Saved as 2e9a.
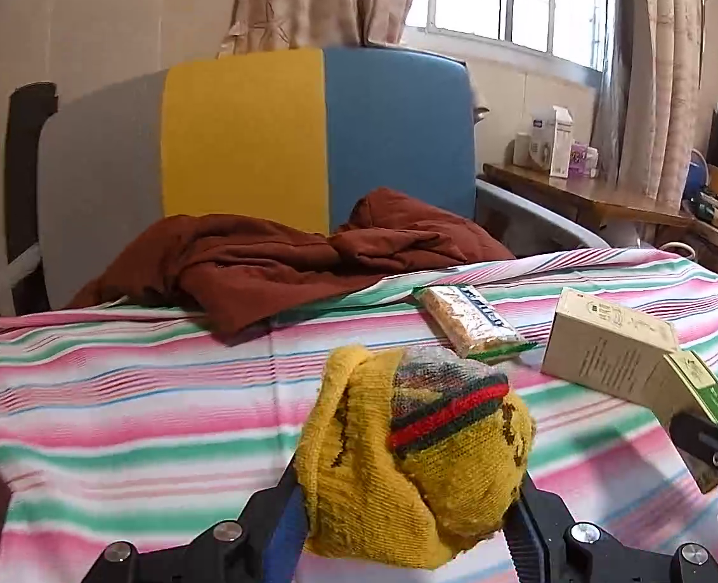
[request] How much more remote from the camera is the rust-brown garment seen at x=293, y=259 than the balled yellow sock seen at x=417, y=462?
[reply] Approx. 25.0 centimeters
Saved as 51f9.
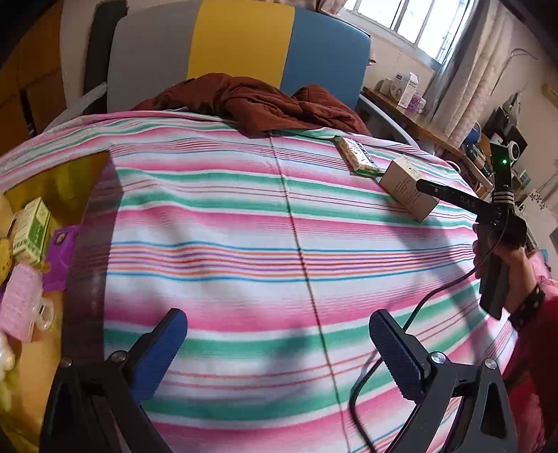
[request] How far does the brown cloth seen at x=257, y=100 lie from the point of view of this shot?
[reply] Approx. 30.8 centimeters
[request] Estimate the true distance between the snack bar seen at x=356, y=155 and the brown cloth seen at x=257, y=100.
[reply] Approx. 18.3 centimeters
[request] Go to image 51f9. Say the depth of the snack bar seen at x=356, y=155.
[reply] Approx. 33.1 centimeters
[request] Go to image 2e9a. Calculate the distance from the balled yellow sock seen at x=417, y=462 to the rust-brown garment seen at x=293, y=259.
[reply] Approx. 26.8 centimeters
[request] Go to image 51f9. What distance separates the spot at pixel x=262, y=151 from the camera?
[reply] Approx. 29.2 centimeters
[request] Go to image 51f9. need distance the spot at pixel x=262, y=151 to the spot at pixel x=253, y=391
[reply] Approx. 27.9 centimeters
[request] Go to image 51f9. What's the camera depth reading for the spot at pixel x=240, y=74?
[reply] Approx. 70.1 centimeters
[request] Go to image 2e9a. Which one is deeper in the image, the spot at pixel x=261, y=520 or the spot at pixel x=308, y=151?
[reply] The spot at pixel x=308, y=151
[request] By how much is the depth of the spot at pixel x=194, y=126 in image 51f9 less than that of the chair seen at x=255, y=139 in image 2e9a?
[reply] 49.3 centimeters
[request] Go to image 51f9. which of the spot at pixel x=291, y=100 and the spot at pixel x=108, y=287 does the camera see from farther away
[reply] The spot at pixel x=291, y=100
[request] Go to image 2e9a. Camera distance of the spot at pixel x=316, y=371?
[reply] Approx. 25.0 centimeters
